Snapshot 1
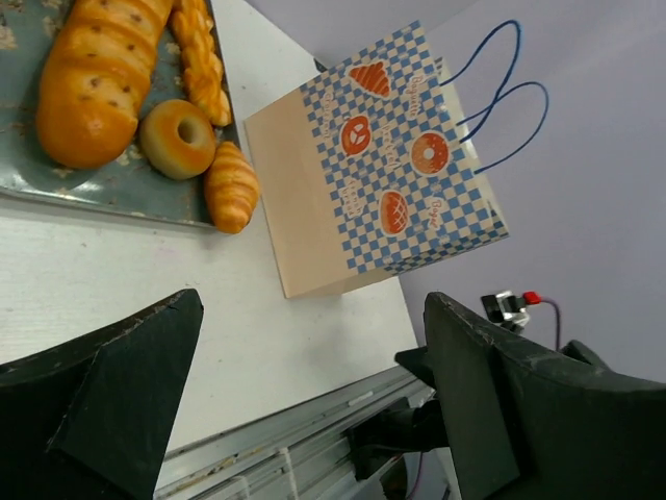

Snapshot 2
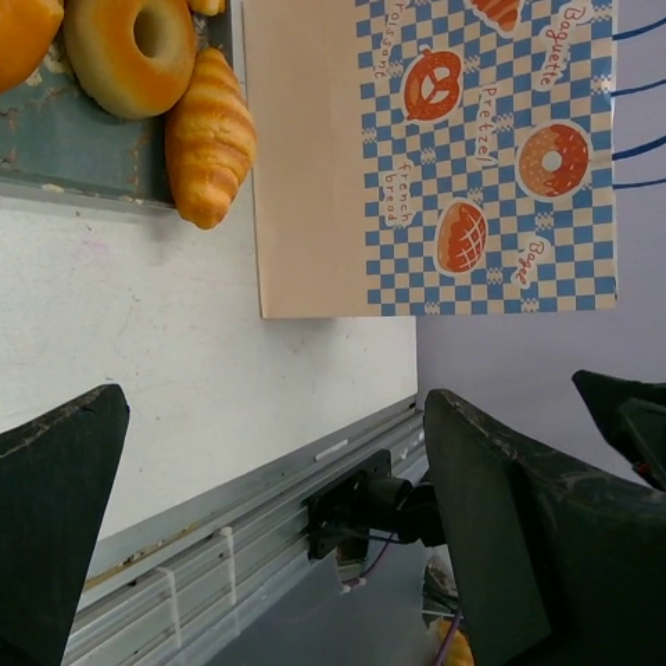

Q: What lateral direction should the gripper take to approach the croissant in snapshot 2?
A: left
